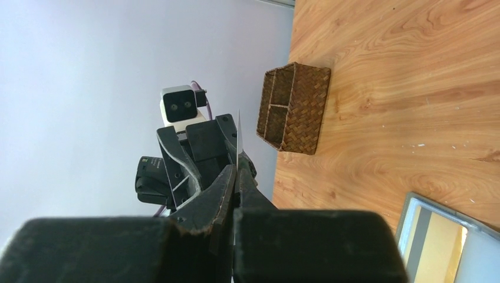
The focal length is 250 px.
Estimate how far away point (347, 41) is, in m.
0.479
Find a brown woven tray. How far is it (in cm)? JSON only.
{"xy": [297, 82], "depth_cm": 51.5}
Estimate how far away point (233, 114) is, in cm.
82.8
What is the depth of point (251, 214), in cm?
3.4
